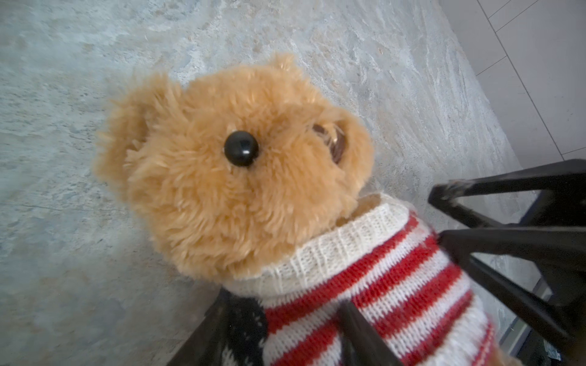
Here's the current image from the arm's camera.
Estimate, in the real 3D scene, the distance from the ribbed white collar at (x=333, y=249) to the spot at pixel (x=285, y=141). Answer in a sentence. I'd say 5 centimeters.
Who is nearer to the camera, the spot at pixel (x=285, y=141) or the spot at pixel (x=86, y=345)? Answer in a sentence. The spot at pixel (x=285, y=141) is closer.
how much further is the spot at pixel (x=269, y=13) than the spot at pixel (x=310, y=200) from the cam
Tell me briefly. Just about 16 centimeters.
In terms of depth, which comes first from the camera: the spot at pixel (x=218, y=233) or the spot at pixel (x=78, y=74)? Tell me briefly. The spot at pixel (x=218, y=233), by the look of it.
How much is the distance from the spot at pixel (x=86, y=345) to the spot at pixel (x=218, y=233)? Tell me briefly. Roughly 10 centimeters.
